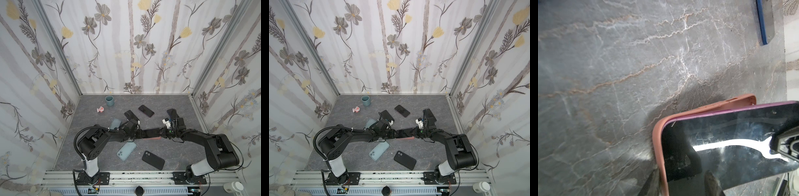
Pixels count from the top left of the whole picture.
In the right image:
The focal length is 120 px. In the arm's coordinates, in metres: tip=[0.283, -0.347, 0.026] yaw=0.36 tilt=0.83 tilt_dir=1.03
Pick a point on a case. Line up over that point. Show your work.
Case: pixel (657, 142)
Where the gripper would land: (678, 173)
Gap right in the picture ~ -0.017 m
Gap up in the picture ~ 0.027 m
Picture right, in the arm's axes = (cos(yaw), sin(yaw)) = (cos(0.36), sin(0.36)) = (0.936, 0.352)
Picture up, in the arm's axes = (-sin(yaw), cos(yaw)) = (-0.352, 0.936)
Move = gap right * picture right + gap up * picture up = -0.017 * (0.936, 0.352) + 0.027 * (-0.352, 0.936) = (-0.025, 0.019) m
Target = tip + move = (0.283, -0.347) + (-0.025, 0.019) = (0.258, -0.328) m
Distance to move = sqrt((-0.025)**2 + 0.019**2) = 0.031 m
Lined up already (within 0.02 m)? 0.031 >= 0.02, so no
